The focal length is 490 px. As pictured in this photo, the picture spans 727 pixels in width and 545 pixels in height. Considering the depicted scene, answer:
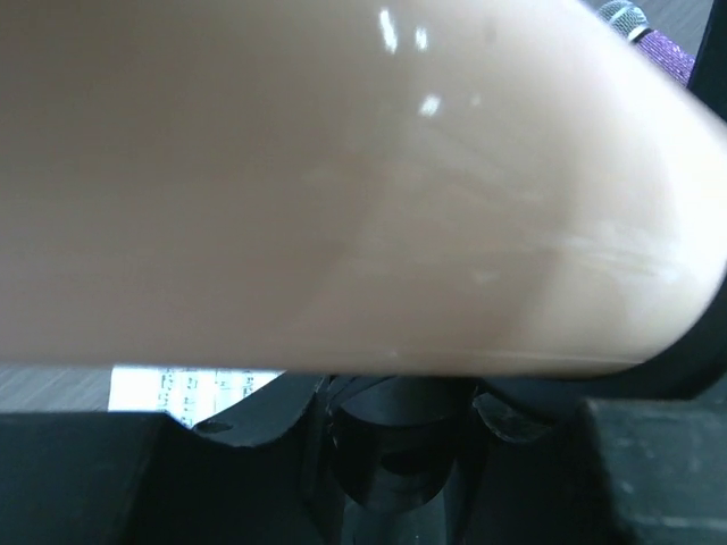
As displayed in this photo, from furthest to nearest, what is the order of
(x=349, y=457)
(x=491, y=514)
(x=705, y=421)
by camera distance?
(x=349, y=457)
(x=491, y=514)
(x=705, y=421)

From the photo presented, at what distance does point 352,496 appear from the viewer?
99 mm

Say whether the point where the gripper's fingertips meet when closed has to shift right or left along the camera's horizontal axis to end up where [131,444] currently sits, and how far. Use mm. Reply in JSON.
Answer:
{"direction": "left", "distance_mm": 25}

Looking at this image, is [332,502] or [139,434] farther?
[332,502]

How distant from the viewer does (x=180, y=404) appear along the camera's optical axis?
0.359m

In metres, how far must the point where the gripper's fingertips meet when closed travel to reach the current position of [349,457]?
0.060

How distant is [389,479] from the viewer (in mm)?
92

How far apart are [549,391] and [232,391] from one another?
12.85 inches

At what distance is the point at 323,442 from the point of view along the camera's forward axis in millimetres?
90

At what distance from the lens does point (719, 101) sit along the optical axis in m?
0.085

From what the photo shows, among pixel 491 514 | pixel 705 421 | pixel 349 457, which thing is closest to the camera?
pixel 705 421

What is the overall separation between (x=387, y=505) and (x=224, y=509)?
0.059m

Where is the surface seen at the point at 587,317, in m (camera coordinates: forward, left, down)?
(0.053, -0.025, 0.005)

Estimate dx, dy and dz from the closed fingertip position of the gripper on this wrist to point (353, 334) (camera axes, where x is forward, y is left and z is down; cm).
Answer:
(-9.8, 1.0, -1.2)

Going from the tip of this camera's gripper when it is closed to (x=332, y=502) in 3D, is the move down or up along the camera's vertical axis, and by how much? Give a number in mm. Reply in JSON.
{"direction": "down", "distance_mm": 28}

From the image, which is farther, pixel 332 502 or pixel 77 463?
pixel 332 502

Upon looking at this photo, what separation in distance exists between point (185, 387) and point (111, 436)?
0.356 m

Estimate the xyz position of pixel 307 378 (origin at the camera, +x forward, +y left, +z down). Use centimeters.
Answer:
(9.5, 1.1, 2.0)

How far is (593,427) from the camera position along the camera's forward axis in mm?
34

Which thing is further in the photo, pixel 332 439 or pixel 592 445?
pixel 332 439

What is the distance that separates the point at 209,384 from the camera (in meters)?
0.365

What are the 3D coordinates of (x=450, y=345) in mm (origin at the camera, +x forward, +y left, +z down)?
(55, -10, 8)

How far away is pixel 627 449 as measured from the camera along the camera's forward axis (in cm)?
3.1

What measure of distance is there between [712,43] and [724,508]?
0.089 meters

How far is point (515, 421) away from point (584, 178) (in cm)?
3.9

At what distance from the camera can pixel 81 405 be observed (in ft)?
1.202
